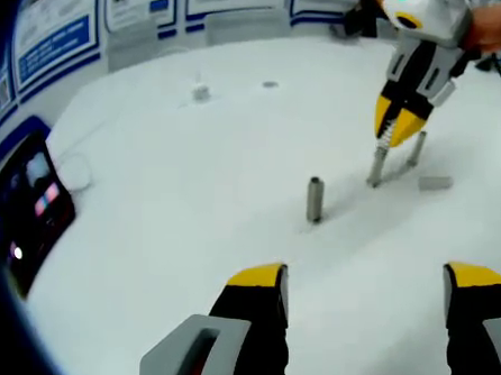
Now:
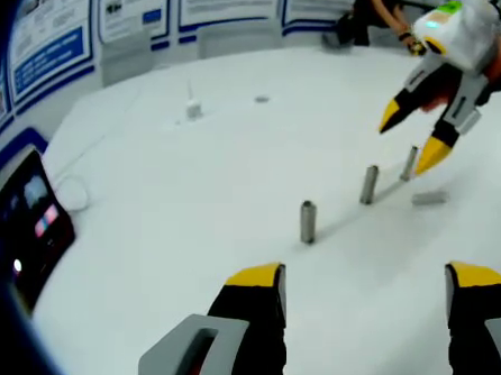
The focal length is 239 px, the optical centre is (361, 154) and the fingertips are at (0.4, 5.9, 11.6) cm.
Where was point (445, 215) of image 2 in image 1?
[450, 200]
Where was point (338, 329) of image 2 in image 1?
[342, 313]
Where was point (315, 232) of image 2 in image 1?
[322, 211]
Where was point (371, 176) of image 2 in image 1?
[378, 160]
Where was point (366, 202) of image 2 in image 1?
[373, 185]
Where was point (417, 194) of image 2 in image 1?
[423, 178]
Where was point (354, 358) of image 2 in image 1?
[356, 346]
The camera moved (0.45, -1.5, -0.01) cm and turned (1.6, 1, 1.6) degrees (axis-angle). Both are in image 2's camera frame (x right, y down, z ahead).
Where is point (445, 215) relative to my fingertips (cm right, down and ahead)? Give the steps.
Match in image 1: (450, 200)
Lens distortion: too large to triangulate
Estimated depth ≈ 31.1 cm
Right of the camera ≈ 11.6 cm
Down from the camera ≈ 8.5 cm
Offset = (right, down, depth) - fingertips = (11.6, 8.5, 31.1) - (0.4, 5.9, 11.6) = (11.2, 2.6, 19.5) cm
Between the fingers? no
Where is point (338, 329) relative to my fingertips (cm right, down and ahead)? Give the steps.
Match in image 1: (342, 313)
Lens distortion: too large to triangulate
Estimated depth ≈ 17.0 cm
Right of the camera ≈ -2.0 cm
Down from the camera ≈ 15.5 cm
Offset = (right, down, depth) - fingertips = (-2.0, 15.5, 17.0) - (0.4, 5.9, 11.6) = (-2.4, 9.6, 5.4) cm
Between the fingers? no
